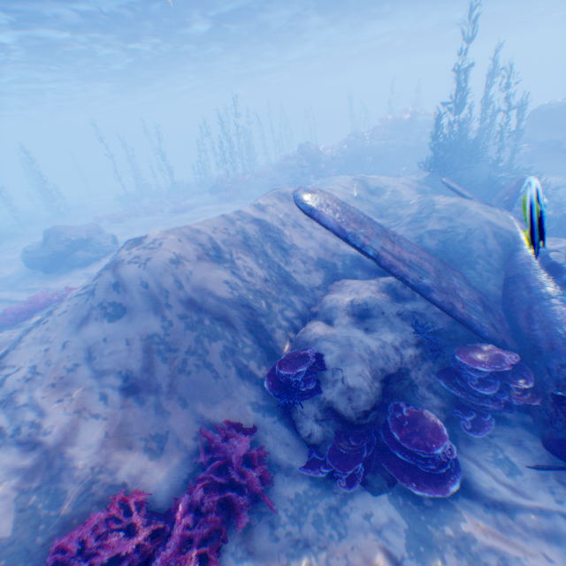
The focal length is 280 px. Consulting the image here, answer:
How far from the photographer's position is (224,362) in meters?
5.89

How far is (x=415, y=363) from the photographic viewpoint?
20.0 ft

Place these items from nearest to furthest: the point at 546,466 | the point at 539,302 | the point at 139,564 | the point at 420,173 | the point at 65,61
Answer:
the point at 139,564 → the point at 546,466 → the point at 539,302 → the point at 420,173 → the point at 65,61

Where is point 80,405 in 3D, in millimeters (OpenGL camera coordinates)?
(-3555, -2145, -4957)

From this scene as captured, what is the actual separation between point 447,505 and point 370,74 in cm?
8757

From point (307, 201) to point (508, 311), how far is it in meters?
5.75

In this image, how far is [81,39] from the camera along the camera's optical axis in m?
20.0

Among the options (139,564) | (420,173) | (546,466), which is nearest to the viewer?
(139,564)

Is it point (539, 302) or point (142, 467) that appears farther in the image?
point (539, 302)

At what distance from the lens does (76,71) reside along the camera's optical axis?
2667 cm

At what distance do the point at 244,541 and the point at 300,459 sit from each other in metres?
1.52

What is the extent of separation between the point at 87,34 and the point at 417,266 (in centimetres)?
2655

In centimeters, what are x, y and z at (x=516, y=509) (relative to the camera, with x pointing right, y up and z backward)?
(373, -361, -451)

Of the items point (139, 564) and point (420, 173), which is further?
point (420, 173)

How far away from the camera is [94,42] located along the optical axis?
68.7 feet

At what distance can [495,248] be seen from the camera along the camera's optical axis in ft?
27.6

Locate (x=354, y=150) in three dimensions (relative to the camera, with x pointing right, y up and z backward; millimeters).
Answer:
(6262, 11629, -24891)

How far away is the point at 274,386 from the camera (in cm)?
587

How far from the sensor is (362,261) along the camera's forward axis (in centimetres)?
871

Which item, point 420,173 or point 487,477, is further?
point 420,173

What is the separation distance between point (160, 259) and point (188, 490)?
436 centimetres

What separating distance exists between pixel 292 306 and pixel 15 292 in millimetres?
15718

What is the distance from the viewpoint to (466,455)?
5.27 m
